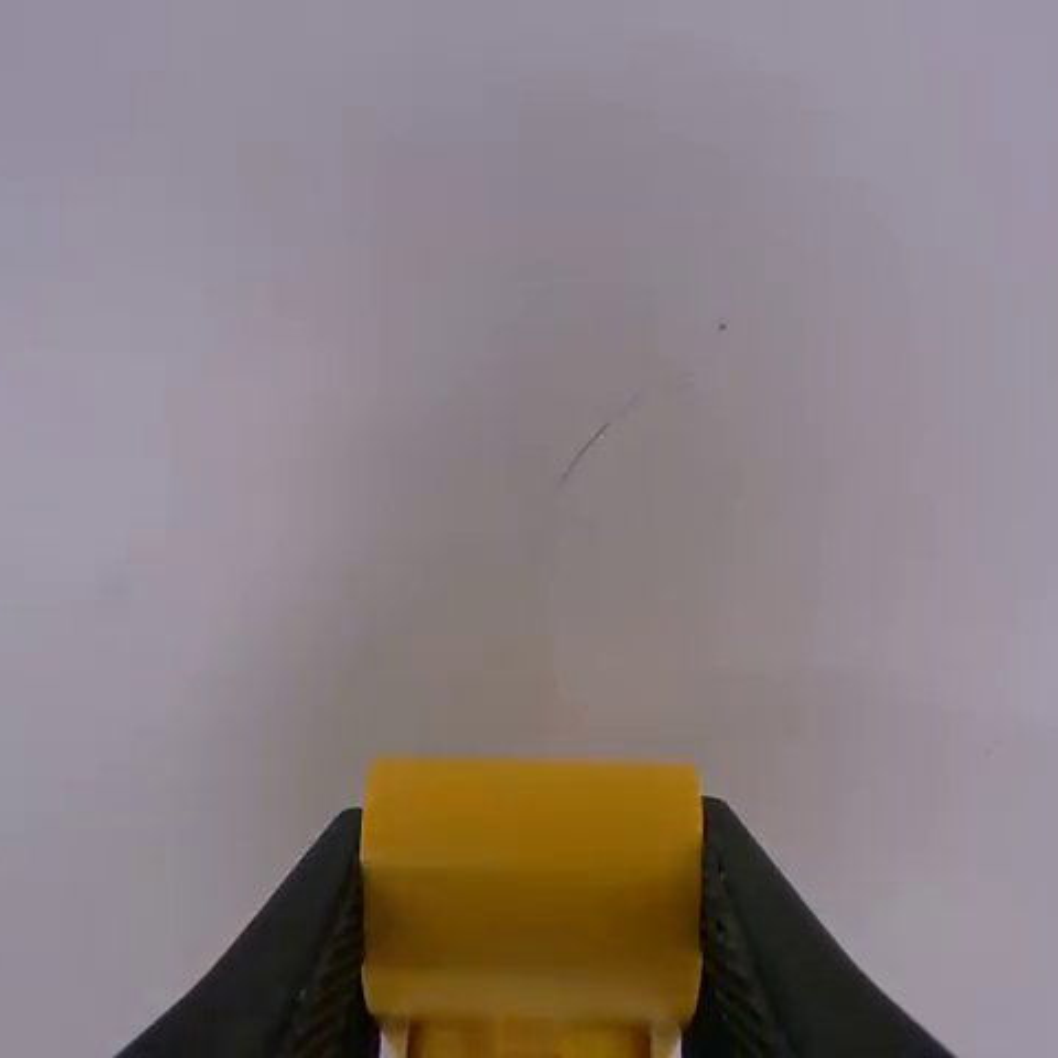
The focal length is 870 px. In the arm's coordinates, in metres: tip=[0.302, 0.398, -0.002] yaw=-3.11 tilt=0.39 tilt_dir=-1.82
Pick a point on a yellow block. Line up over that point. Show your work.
Yellow block: pixel (534, 889)
Spot straight below the gripper: (527, 856)
Gap right in the picture ≈ -0.001 m
Gap up in the picture ≈ 0.004 m
Picture right, in the arm's axes = (cos(yaw), sin(yaw)) = (cos(-3.11), sin(-3.11)) = (-1.000, -0.032)
Picture up, in the arm's axes = (-sin(yaw), cos(yaw)) = (0.032, -1.000)
Move = gap right * picture right + gap up * picture up = -0.001 * (-1.000, -0.032) + 0.004 * (0.032, -1.000) = (0.001, -0.004) m
Target = tip + move = (0.302, 0.398) + (0.001, -0.004) = (0.303, 0.394) m
Distance to move = sqrt(0.001^2 + (-0.004)^2) = 0.004 m
Already lined up (within 0.02 m)? 0.004 < 0.02, so yes
